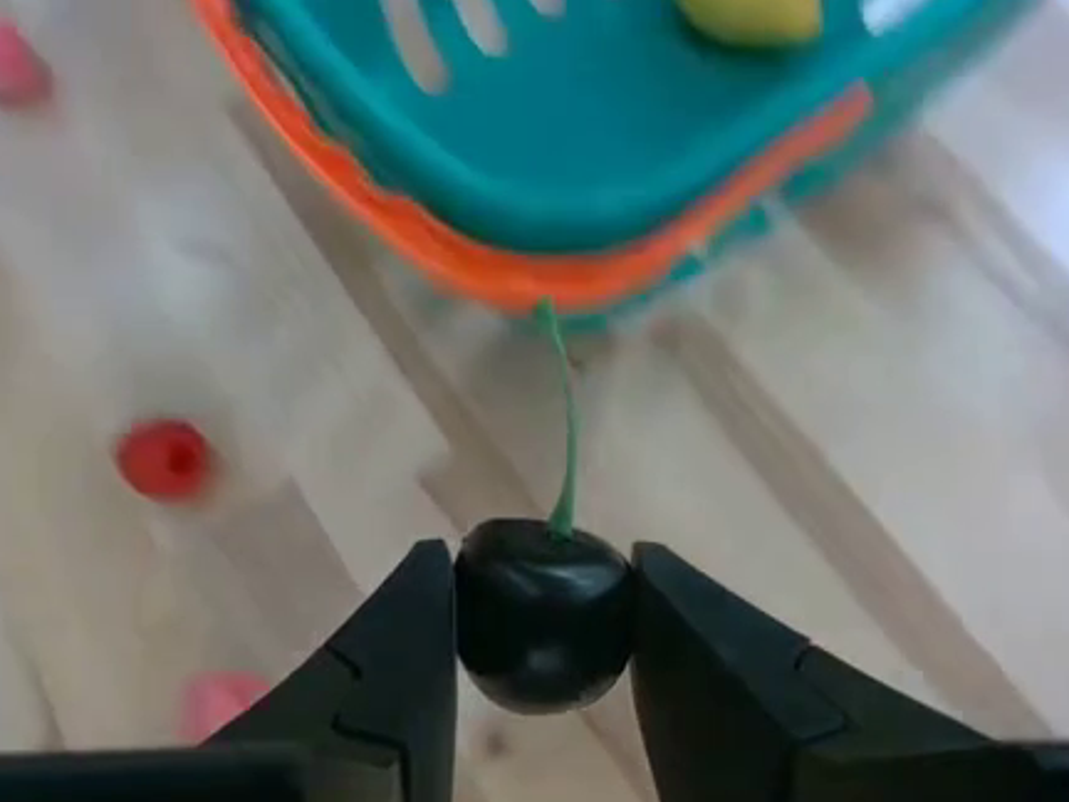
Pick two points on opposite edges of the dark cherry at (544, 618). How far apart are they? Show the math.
Actual size ≈ 2.4 cm
Edges: (544, 523), (544, 711)
Size in pixels = 711 - 523 = 188 px
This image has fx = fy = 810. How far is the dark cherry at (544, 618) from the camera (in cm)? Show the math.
Distance = focal length * actual size / size in pixels = 810 * 2.4 / 188 = 10.3 cm
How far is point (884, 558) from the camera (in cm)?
22.3
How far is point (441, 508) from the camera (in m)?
0.232
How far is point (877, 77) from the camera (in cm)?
14.9
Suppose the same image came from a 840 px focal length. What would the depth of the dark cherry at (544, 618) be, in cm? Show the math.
Distance = focal length * actual size / size in pixels = 840 * 2.4 / 188 = 10.7 cm
